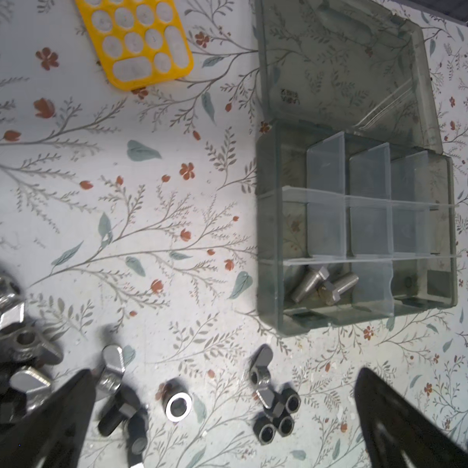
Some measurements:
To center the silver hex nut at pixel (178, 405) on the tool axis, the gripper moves 41 mm to the left and 156 mm down.
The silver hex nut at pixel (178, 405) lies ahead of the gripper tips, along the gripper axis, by 92 mm.
